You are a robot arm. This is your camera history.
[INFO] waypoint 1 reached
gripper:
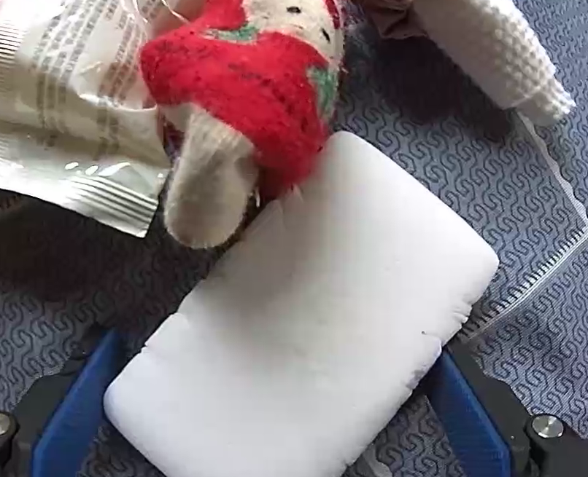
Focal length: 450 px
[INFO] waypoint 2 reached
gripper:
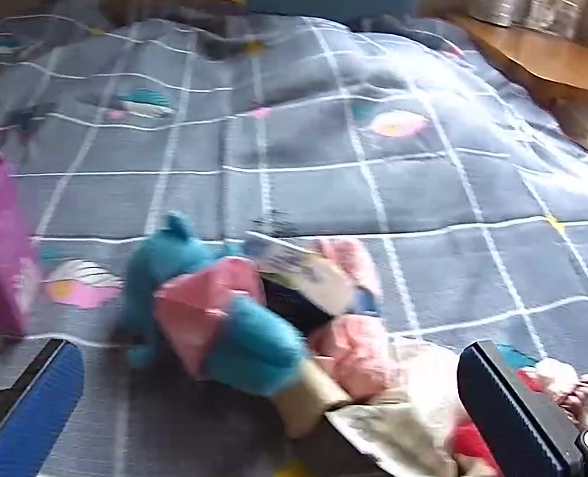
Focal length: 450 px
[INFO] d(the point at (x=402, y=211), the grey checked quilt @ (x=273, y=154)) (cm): 15.1
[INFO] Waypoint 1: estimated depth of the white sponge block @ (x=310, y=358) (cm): 9.8
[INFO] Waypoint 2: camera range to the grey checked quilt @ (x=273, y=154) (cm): 47.6
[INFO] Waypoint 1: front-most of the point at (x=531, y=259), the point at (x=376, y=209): point at (x=376, y=209)
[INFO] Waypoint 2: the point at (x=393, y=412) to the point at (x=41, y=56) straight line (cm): 62.3
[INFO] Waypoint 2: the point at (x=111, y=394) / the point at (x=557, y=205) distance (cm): 49.2
